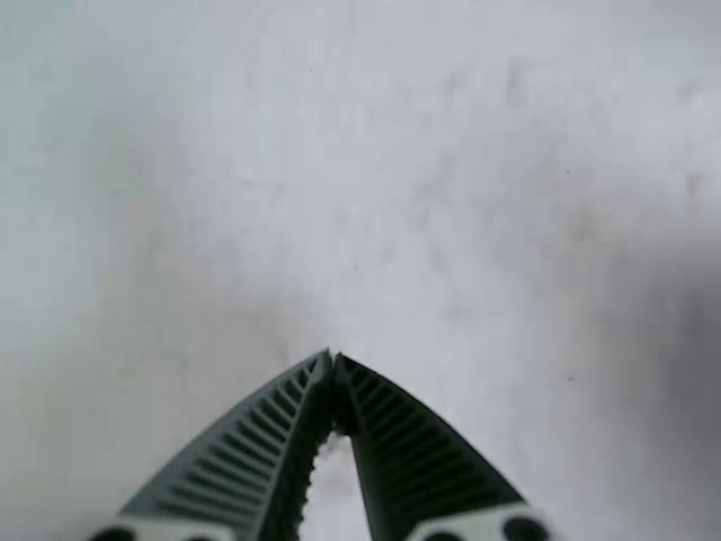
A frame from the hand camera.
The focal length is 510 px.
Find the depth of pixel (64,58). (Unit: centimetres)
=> Approx. 20cm
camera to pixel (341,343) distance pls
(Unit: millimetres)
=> Approx. 164mm
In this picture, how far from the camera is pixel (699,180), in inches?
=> Approx. 6in
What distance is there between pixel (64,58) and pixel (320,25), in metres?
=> Approx. 0.10m
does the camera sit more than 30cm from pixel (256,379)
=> No
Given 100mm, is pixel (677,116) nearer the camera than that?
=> No
